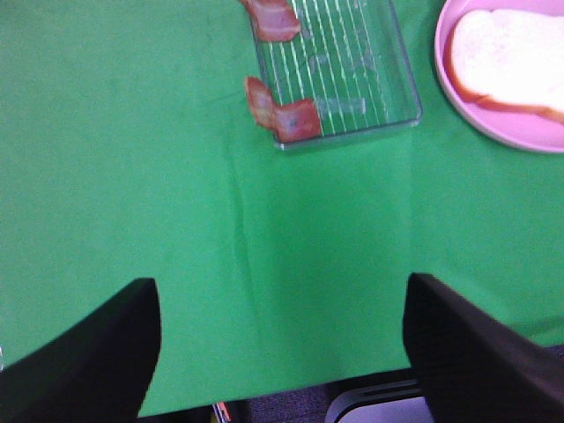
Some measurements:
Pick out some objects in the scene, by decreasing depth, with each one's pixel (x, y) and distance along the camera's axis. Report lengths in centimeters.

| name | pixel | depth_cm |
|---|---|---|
| wire rack | [349, 56] | 44.6 |
| pink plate | [527, 131] | 41.5 |
| bread slice | [499, 59] | 41.3 |

